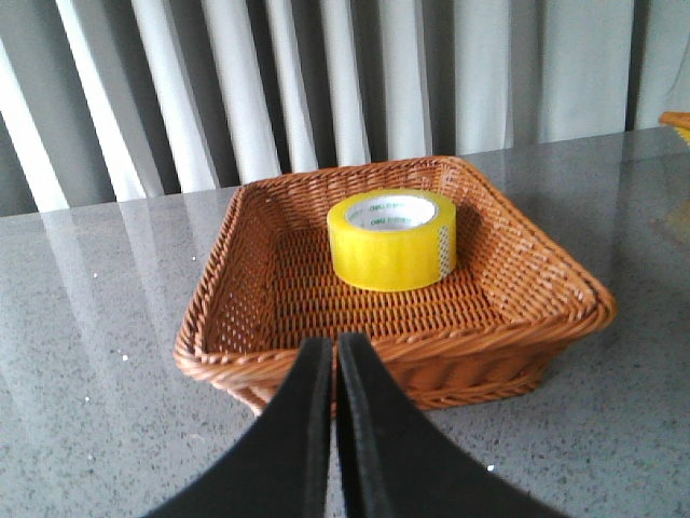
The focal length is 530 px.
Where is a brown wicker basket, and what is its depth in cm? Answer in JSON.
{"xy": [475, 337], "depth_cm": 26.9}
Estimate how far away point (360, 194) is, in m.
0.50
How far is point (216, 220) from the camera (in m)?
0.66
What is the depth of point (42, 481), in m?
0.31
